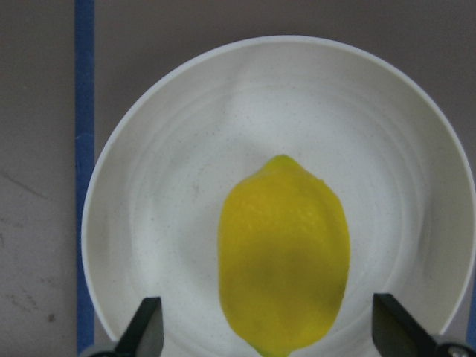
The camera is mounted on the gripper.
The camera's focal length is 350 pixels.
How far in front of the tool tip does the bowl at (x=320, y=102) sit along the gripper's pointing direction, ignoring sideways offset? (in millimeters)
34 mm
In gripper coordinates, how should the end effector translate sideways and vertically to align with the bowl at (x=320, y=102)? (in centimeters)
right: 3.1 cm; up: 9.5 cm
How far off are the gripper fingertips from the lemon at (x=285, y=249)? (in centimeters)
4.0 cm
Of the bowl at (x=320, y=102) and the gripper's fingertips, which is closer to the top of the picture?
the bowl at (x=320, y=102)
